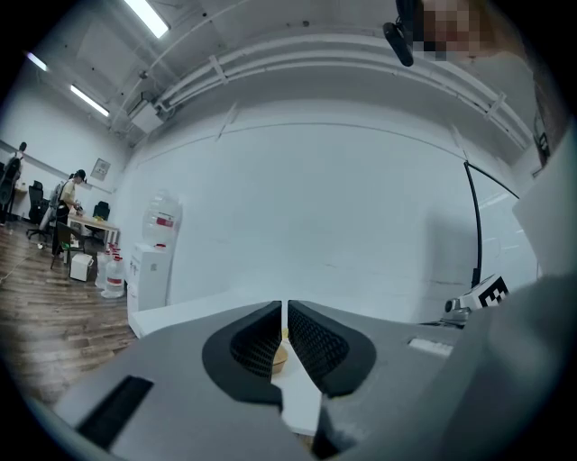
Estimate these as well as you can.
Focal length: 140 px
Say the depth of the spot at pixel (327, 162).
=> 868 mm
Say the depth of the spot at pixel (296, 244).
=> 805 mm
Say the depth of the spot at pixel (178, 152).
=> 1397 mm
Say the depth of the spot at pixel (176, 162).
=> 1351 mm
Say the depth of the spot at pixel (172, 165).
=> 1363 mm
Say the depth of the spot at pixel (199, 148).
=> 1272 mm
